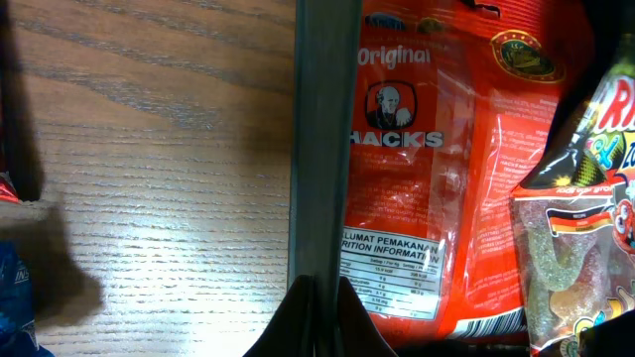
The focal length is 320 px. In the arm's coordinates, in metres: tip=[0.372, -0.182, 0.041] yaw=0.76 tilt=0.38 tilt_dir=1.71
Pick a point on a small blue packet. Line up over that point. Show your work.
Small blue packet: at (18, 286)
Where the gripper would land: (298, 254)
Error right in the image: about -0.099 m
Error up in the image: about -0.008 m
Image right, in the arm's axes = (cos(yaw), sin(yaw)) = (cos(0.76), sin(0.76)) = (0.725, 0.689)
Image up, in the arm's axes = (-sin(yaw), cos(yaw)) = (-0.689, 0.725)
Move = error right * image right + error up * image up = -0.099 * (0.725, 0.689) + (-0.008) * (-0.689, 0.725) = (-0.066, -0.074) m
Target = tip + move = (0.372, -0.182) + (-0.066, -0.074) = (0.306, -0.256) m
Distance to move = sqrt((-0.066)^2 + (-0.074)^2) = 0.099 m
Lined up before the move (within 0.02 m)? 0.099 >= 0.02, so no
